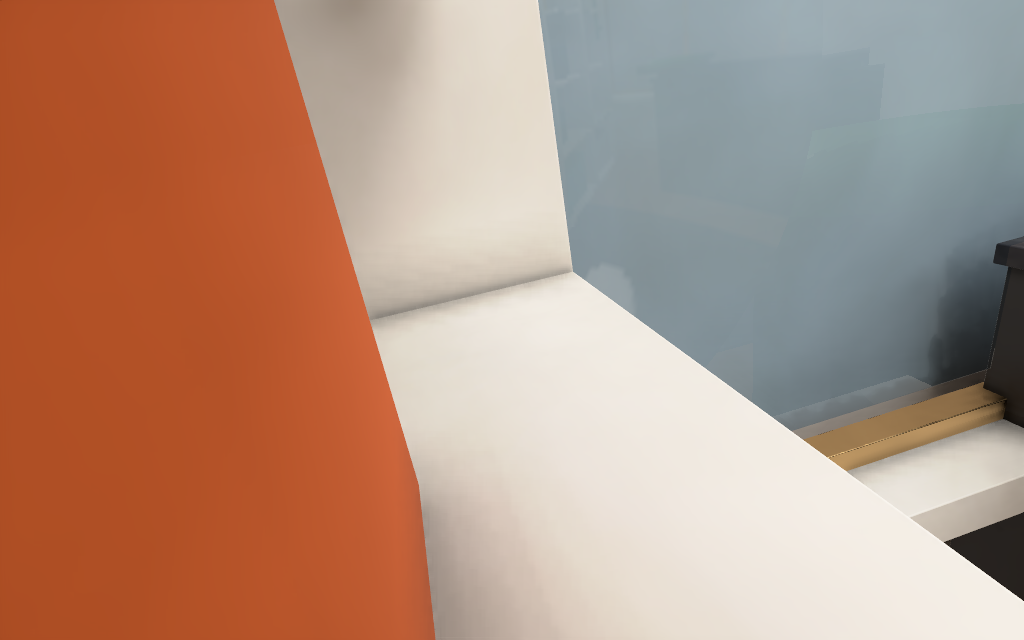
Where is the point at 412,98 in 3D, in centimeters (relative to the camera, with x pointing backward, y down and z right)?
(-28.3, -12.2, -5.5)

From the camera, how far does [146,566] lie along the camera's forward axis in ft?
0.074

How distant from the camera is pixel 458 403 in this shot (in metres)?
0.208

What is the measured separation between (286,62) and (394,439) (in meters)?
0.083

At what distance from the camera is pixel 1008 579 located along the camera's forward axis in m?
0.697

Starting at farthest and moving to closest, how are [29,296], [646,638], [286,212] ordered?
[646,638] → [286,212] → [29,296]

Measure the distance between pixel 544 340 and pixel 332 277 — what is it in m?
0.166

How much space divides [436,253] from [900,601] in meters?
0.264

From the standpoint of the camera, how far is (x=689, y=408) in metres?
0.178

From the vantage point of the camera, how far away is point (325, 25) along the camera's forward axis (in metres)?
0.262

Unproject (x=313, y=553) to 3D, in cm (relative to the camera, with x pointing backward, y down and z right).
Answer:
(-4.5, 2.0, -1.7)

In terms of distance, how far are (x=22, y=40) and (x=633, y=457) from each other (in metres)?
0.159

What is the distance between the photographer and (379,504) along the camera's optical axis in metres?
0.082

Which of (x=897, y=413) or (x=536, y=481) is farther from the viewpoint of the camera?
(x=897, y=413)

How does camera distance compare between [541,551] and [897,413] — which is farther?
[897,413]

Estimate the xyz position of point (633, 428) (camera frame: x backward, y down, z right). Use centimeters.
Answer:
(-17.3, 3.7, 4.1)

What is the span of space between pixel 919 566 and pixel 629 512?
63 mm

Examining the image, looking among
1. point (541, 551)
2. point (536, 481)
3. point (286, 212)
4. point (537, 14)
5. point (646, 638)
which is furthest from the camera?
point (537, 14)

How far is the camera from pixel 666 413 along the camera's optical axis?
178mm

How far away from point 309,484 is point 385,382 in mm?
85

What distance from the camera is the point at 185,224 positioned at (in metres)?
0.035

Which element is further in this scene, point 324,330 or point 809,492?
point 809,492

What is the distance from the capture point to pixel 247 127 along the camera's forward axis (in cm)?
5.9
